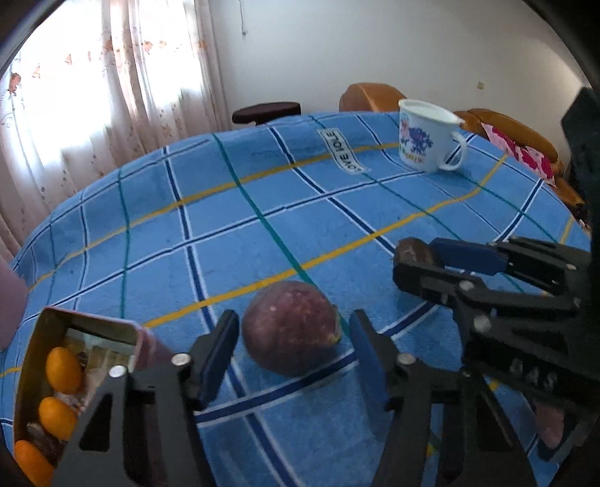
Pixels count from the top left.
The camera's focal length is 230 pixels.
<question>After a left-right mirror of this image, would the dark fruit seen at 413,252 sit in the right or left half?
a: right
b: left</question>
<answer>b</answer>
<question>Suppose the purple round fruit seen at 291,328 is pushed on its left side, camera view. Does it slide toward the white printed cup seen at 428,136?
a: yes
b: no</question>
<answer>a</answer>
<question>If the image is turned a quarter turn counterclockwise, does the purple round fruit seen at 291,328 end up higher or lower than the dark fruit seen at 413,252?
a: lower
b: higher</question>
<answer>a</answer>
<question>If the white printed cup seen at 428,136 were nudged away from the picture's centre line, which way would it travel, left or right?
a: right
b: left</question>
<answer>a</answer>
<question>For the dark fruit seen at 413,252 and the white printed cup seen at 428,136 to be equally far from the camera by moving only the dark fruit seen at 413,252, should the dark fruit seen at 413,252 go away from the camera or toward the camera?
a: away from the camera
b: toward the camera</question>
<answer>a</answer>
